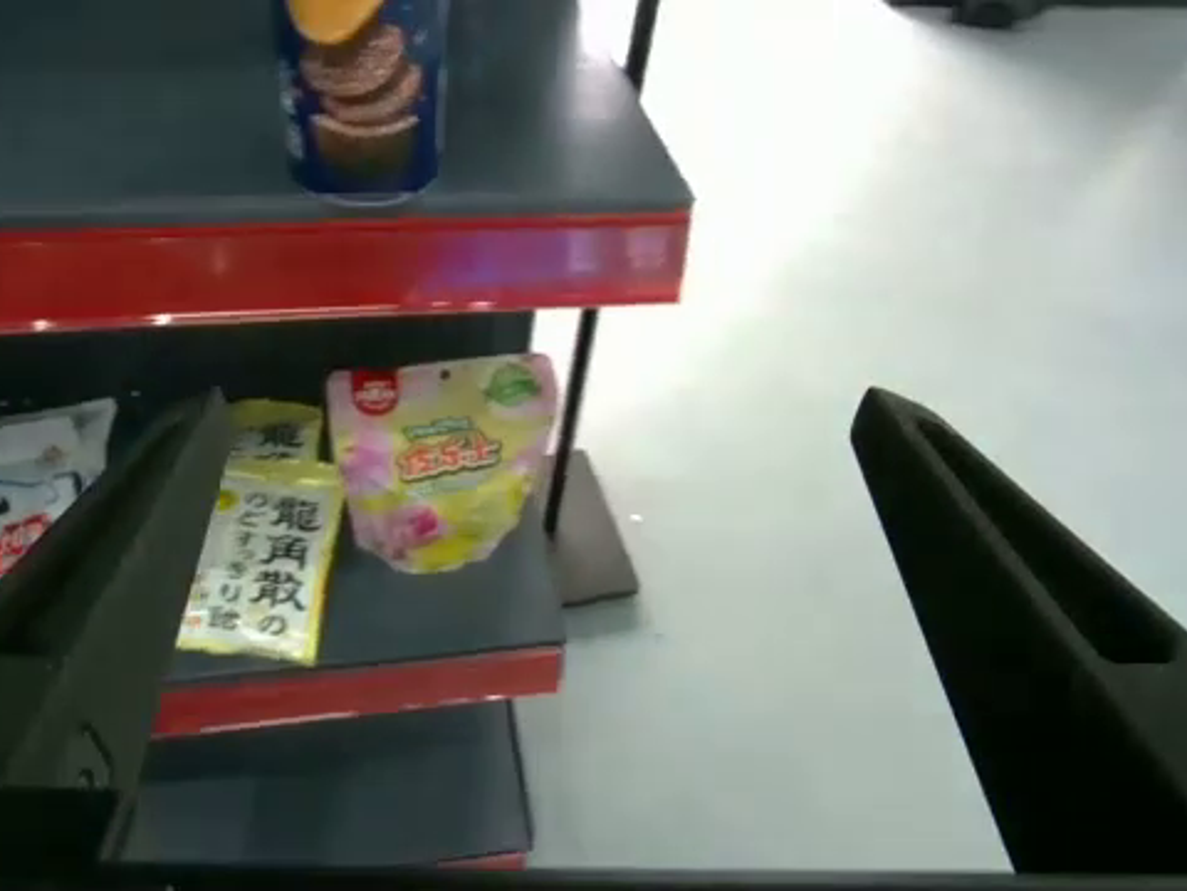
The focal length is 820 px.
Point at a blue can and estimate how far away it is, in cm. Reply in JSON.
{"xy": [359, 45], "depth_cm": 28.9}
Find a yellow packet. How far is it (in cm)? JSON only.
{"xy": [255, 605], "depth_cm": 66.8}
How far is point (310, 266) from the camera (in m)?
0.340
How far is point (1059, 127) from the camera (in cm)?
233.5
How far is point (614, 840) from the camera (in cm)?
108.7
